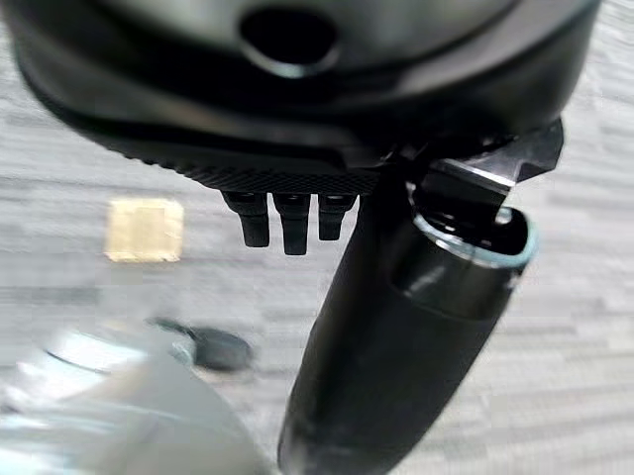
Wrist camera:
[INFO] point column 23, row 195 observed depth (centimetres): 51.3
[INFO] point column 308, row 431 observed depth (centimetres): 9.6
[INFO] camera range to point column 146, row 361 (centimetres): 21.8
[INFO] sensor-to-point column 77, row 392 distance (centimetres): 17.3
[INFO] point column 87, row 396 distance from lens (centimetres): 17.1
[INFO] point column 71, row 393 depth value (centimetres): 17.1
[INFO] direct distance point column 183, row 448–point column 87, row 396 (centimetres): 6.3
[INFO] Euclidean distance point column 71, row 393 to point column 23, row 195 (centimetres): 54.2
